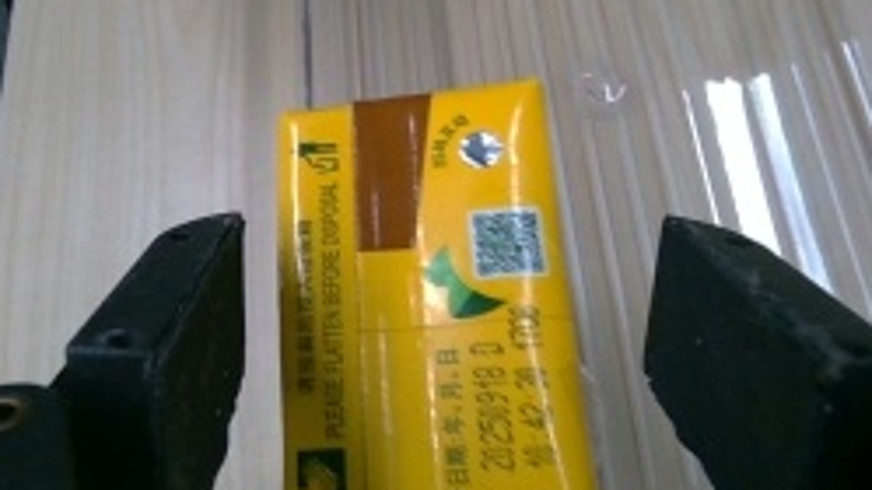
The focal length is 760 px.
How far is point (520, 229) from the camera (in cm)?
10.3
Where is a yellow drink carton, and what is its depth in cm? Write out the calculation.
Position in the image: (428, 323)
Edges: (280, 347), (572, 310)
Size in the image = √((572 − 280)² + (347 − 310)²) = 294 px
Real size ≈ 3.9 cm
Distance = focal length × real size ÷ size in the image = 760 × 3.9 ÷ 294 = 10.1 cm
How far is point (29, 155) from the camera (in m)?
0.256
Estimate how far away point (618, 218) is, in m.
0.220
